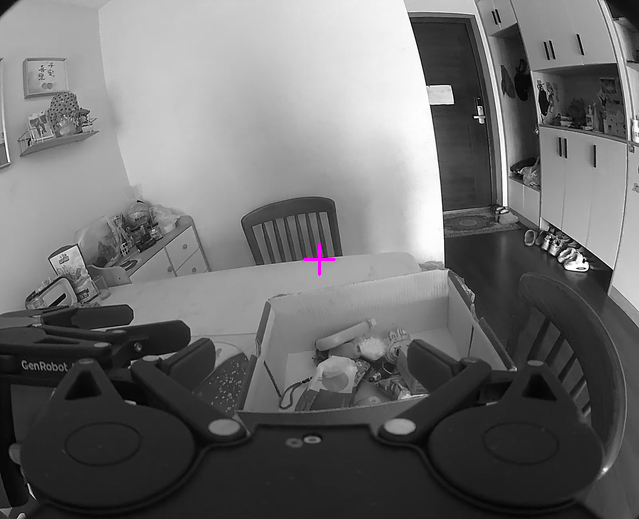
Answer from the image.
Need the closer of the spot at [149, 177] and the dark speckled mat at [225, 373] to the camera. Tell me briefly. It's the dark speckled mat at [225, 373].
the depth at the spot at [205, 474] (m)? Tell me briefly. Depth: 0.04 meters.
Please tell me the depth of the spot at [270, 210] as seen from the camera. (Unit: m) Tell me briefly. 1.35 meters or so.
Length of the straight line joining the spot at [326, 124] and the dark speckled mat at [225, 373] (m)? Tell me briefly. 1.15 meters
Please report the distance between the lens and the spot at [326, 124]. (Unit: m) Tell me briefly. Depth: 1.22 meters.
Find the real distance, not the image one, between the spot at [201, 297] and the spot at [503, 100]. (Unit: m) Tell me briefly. Close to 3.02 meters.
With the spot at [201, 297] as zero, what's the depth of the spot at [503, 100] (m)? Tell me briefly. by 1.31 meters
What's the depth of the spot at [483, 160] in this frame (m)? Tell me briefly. Around 2.57 meters.
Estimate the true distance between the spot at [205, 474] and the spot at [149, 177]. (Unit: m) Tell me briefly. About 1.72 meters.
